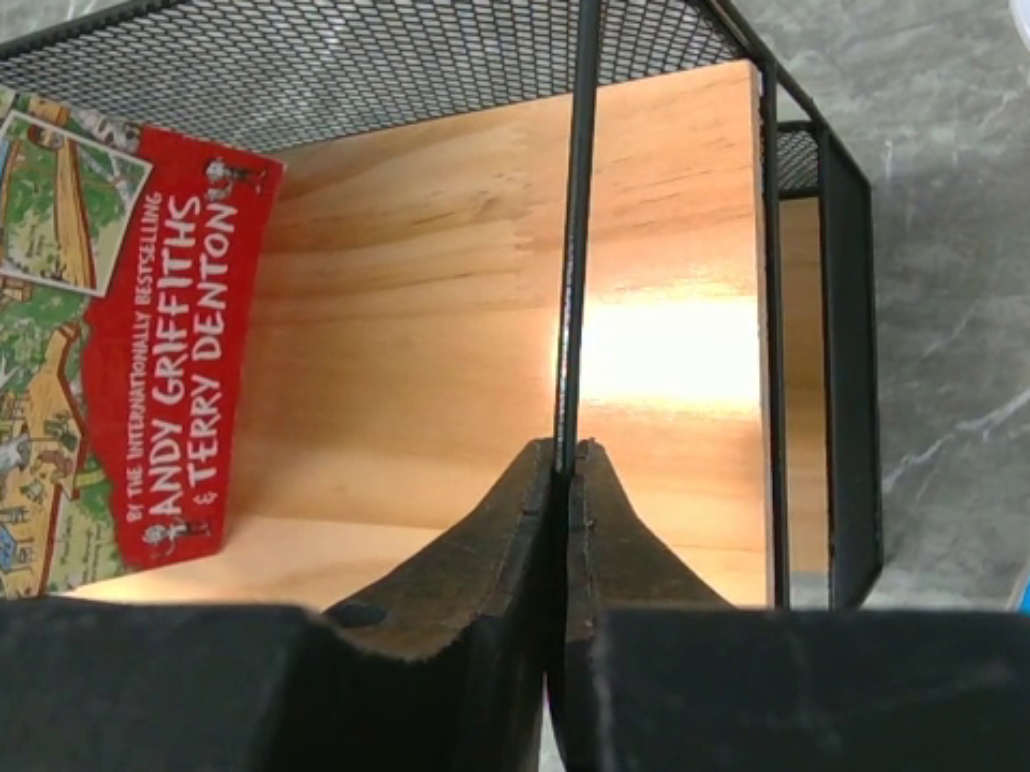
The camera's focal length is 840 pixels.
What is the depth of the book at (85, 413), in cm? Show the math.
True span ≈ 12.7 cm
Opposite edges: (85, 110), (85, 582)
Span in pixels = 582 − 110 = 472 px
Depth = focal length × true span / span in pixels = 840 × 12.7 / 472 = 22.6 cm
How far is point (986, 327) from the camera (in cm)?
32.4
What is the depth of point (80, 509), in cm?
22.7
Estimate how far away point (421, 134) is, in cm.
23.6
